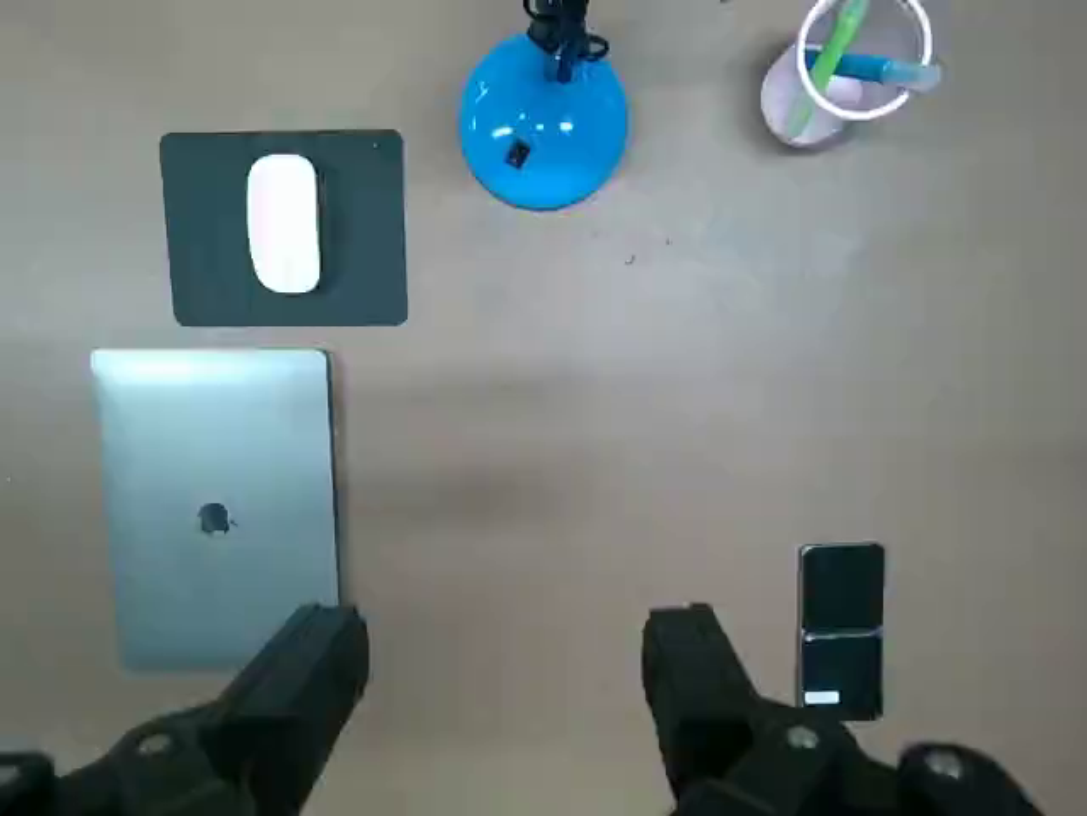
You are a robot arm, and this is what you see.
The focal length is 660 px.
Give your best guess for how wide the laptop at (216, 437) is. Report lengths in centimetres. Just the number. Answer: 21
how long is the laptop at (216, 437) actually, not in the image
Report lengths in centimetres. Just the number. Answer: 30
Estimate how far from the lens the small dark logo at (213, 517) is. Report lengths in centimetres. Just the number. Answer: 59
